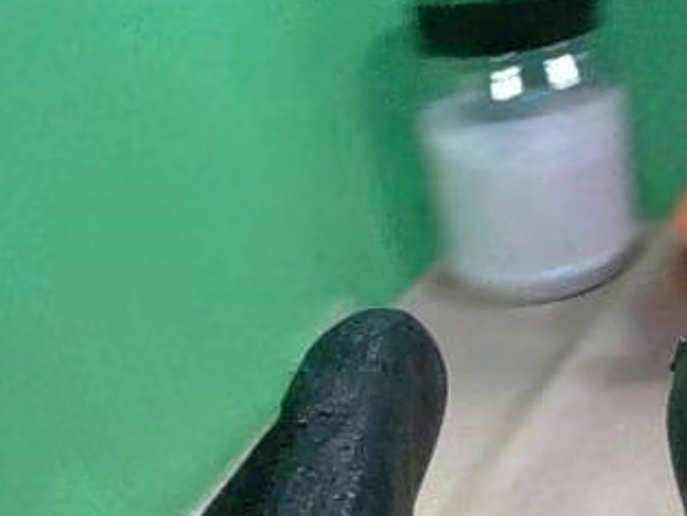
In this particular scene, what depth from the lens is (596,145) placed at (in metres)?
0.448

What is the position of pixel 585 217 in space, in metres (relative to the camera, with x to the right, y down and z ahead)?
(0.126, -0.021, 0.455)

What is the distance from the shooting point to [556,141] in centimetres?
43.9

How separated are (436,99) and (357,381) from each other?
1.285ft

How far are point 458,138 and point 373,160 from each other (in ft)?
0.175

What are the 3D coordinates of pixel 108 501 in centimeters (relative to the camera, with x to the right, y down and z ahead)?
(-8.7, 9.2, 34.9)

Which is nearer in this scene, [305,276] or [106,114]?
[106,114]

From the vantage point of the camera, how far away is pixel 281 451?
72mm

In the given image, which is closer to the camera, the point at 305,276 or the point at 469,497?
the point at 469,497

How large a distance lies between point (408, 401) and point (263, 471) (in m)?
0.017

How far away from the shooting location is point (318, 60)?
0.450m

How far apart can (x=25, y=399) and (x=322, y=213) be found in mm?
177

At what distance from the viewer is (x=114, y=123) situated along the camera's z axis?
353 millimetres

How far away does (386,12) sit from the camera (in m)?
0.492

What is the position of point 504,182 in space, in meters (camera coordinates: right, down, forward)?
(0.081, -0.038, 0.448)

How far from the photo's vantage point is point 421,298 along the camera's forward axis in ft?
1.629

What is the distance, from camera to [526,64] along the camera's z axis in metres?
0.426

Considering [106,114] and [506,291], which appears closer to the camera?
[106,114]

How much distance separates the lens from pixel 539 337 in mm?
436

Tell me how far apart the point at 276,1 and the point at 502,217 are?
0.497 feet
